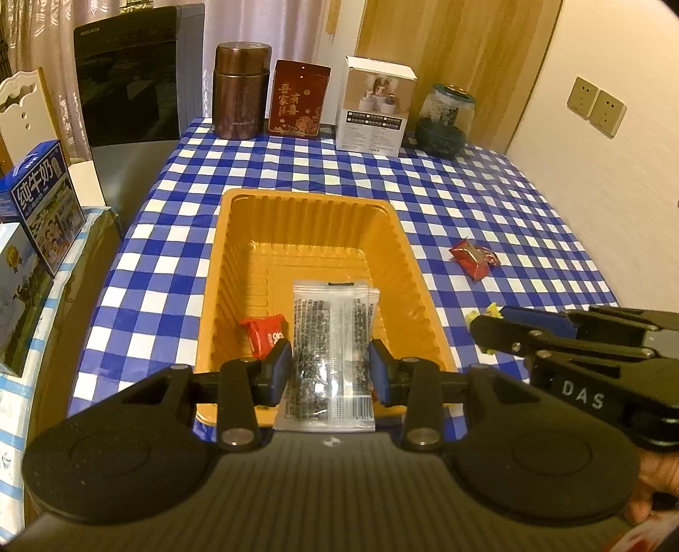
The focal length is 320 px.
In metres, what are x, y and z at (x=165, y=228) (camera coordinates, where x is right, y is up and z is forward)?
(-0.227, 0.056, 0.390)

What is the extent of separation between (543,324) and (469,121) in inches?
24.12

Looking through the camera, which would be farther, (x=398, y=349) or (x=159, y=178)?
(x=159, y=178)

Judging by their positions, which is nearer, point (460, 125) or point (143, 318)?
point (143, 318)

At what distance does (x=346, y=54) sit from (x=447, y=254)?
558mm

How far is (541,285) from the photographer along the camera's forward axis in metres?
0.440

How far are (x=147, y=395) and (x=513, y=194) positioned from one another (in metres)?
0.769

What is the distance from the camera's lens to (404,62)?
1.979ft

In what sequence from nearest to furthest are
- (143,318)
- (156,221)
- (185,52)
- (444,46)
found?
(143,318)
(156,221)
(444,46)
(185,52)

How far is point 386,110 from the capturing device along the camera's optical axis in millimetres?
558

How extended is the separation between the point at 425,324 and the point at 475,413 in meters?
0.226

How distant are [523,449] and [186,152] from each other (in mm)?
628

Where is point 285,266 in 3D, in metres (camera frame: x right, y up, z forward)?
(-0.055, 0.002, 0.386)

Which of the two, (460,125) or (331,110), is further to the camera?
(331,110)

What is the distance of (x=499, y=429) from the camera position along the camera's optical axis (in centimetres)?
5.6

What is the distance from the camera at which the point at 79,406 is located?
0.696ft

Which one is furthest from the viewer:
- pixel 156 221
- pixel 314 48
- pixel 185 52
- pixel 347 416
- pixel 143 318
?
pixel 314 48

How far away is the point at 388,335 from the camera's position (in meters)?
0.342

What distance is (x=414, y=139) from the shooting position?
2.386 ft

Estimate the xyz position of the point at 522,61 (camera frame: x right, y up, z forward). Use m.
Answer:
(0.506, 0.546, 0.587)

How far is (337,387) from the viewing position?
0.143 meters

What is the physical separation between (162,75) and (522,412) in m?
0.879

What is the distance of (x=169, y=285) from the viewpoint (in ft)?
1.090
